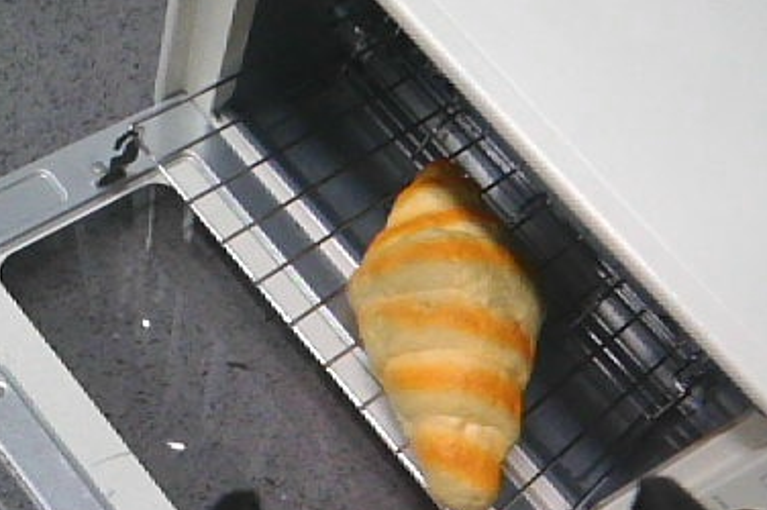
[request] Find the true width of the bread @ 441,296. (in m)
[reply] Probably around 0.071 metres.
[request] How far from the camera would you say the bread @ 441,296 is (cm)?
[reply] 38.5 centimetres, roughly.
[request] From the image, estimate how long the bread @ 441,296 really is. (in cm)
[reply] I make the bread @ 441,296 about 11.4 centimetres.
